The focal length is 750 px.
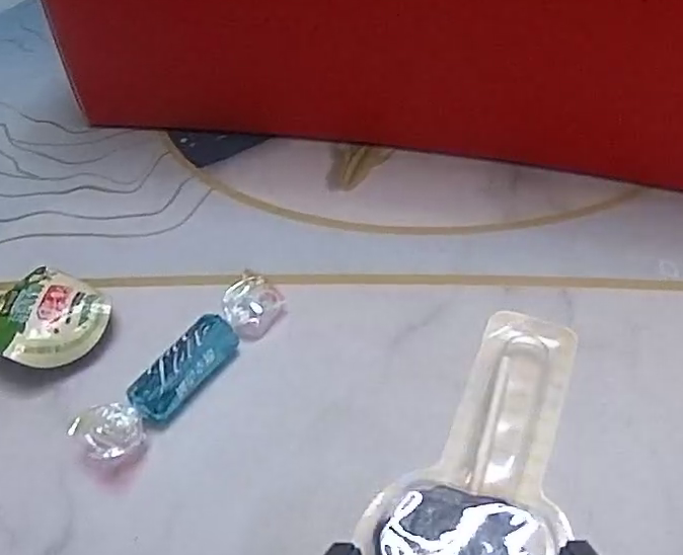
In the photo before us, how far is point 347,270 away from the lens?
22.8 cm

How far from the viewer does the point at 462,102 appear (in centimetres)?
23.7

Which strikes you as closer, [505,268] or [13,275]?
[505,268]

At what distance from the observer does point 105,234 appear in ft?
0.830

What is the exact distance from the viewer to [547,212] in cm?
23.5

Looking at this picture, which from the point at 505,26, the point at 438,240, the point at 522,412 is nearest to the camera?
the point at 522,412

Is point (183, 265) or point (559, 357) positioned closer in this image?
point (559, 357)

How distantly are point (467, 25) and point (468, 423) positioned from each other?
0.376ft

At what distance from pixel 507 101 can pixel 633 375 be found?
95 millimetres

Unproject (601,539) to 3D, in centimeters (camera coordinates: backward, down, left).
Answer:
(-16.2, 6.1, -6.0)

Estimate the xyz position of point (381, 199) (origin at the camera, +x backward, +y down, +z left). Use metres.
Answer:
(-0.247, -0.026, -0.013)

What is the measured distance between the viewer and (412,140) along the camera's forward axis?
25.7 cm

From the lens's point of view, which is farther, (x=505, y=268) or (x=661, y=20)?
(x=505, y=268)

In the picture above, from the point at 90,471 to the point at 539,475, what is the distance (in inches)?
4.66

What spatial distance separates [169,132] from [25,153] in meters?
0.066

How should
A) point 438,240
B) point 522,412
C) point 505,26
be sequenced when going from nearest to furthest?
point 522,412
point 505,26
point 438,240

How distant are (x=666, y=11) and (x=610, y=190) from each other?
0.071 m

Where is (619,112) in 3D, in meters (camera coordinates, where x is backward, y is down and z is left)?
(-0.219, -0.053, -0.084)

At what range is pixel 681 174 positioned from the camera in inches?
9.02

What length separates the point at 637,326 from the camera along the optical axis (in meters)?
0.201

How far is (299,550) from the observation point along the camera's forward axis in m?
0.171

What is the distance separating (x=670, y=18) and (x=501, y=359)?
106mm

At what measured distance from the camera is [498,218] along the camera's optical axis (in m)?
0.236
